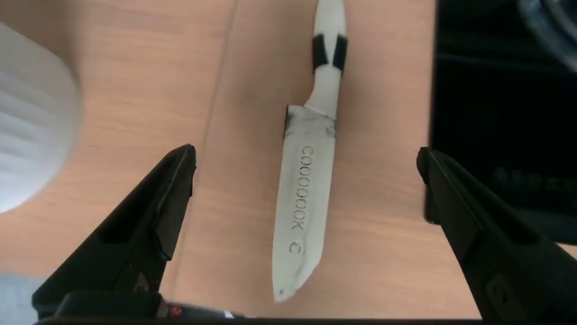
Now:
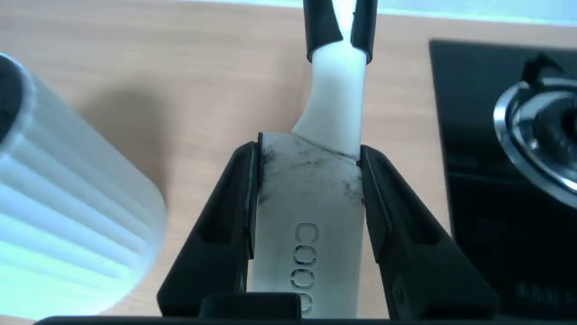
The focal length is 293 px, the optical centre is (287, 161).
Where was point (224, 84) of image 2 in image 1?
out of view
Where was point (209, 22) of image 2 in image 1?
out of view
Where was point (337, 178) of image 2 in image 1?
moved
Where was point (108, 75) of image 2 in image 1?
out of view
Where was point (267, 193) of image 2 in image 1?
moved
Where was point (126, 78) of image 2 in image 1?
out of view
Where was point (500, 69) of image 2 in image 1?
out of view
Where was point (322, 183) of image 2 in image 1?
moved
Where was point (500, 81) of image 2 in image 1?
out of view
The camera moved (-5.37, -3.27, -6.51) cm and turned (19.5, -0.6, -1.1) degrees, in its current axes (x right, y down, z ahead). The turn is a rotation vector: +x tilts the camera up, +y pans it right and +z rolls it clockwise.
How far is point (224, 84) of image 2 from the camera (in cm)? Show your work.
Same point in image 1: out of view, so can't triangulate
Depth by eye ~ 46.6 cm
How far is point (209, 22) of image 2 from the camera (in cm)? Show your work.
Same point in image 1: out of view, so can't triangulate
Depth by eye ~ 54.8 cm
